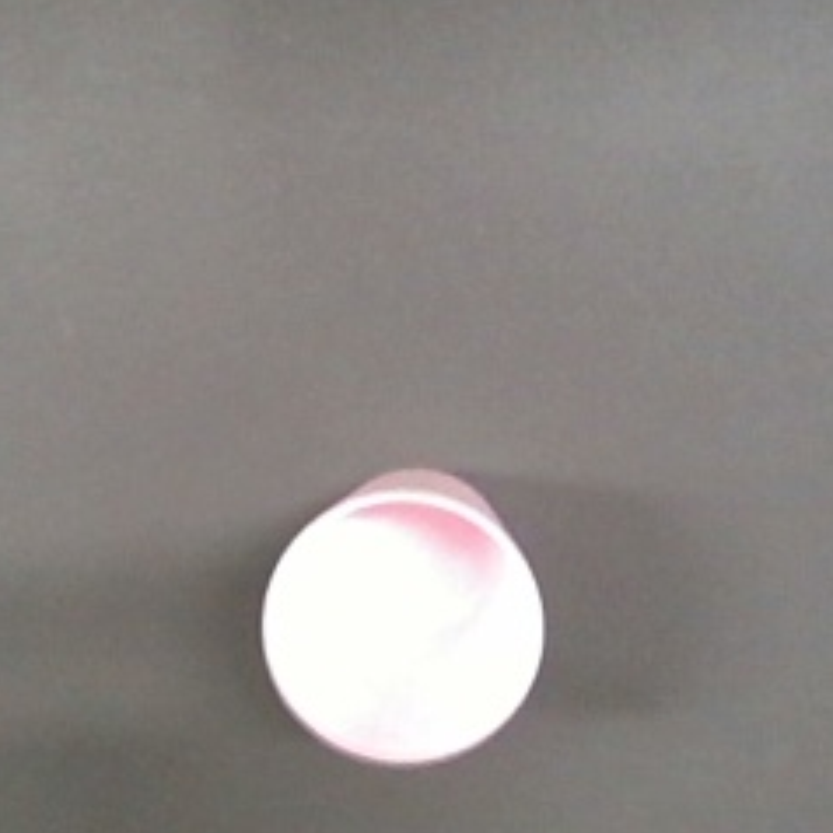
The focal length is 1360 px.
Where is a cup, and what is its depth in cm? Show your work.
Pixel: (404, 628)
Opposite edges: (284, 706), (520, 549)
Apparent span = √((520 - 284)² + (706 - 549)²) = 283 px
Real span ≈ 7.6 cm
Depth = focal length × real span / apparent span = 1360 × 7.6 / 283 = 36.5 cm
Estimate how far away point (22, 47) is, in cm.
43.2
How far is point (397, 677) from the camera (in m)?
0.37
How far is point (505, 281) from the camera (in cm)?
43.2
